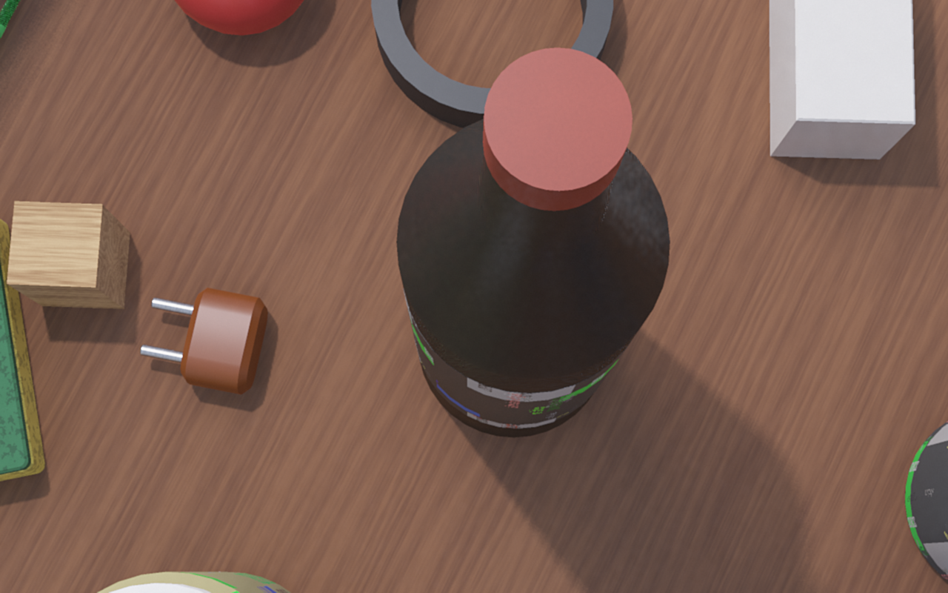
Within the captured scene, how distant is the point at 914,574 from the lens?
58.3 centimetres

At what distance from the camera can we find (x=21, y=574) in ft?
1.909

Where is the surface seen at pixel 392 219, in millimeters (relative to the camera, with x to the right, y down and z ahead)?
(-33, -31, 608)

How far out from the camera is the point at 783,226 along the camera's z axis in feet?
1.995

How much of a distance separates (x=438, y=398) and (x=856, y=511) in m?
0.170

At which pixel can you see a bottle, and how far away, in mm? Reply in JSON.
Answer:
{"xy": [532, 247], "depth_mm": 352}

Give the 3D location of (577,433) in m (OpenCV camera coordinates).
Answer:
(0.041, 0.054, 0.593)

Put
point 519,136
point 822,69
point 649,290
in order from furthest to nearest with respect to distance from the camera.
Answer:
point 822,69 > point 649,290 > point 519,136

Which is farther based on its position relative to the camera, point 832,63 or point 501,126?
point 832,63

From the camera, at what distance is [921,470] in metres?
0.569

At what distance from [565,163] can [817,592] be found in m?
0.335

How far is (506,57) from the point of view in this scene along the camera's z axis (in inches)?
24.43

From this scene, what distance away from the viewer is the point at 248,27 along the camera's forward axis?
1.939 ft

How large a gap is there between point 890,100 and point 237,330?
26.2cm

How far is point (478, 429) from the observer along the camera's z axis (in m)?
0.587

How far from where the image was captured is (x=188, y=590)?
44.3 centimetres

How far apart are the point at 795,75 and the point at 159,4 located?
262mm

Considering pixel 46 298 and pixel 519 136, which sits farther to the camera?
pixel 46 298
